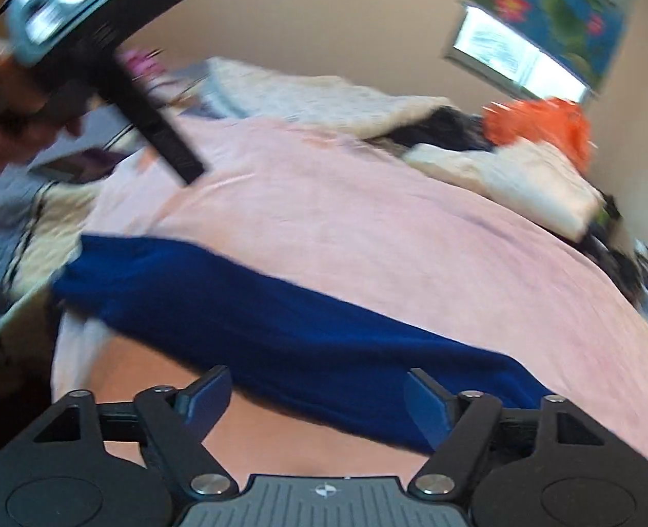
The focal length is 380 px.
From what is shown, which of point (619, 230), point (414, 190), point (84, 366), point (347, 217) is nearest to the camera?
point (84, 366)

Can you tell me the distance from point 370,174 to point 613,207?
8.269 ft

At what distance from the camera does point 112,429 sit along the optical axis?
78mm

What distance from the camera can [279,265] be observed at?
369mm

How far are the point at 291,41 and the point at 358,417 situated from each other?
205.6cm

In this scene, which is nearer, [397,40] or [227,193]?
[227,193]

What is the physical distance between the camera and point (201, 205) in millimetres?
401

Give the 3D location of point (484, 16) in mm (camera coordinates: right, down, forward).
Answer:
(941, -1473, 1790)

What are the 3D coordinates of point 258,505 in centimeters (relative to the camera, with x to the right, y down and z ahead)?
(-1.0, 3.6, 4.9)

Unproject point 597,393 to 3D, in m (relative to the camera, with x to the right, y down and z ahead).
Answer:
(0.350, 0.160, 0.377)

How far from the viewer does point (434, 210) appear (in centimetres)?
64.2

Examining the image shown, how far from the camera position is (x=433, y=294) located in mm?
424

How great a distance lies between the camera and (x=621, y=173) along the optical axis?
2.231 metres

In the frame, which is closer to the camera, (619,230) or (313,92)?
(313,92)

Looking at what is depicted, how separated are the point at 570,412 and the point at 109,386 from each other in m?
0.235

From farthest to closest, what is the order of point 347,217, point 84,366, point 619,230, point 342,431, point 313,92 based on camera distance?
point 619,230
point 313,92
point 347,217
point 342,431
point 84,366

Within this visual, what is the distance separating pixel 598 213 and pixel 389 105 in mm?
672

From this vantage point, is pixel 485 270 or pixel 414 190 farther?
pixel 414 190

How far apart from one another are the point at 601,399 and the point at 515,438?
43.9 cm

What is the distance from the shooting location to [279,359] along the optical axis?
0.827 feet

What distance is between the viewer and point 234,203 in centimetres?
42.5

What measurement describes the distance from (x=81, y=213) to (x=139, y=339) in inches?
8.37

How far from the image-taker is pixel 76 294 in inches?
9.46
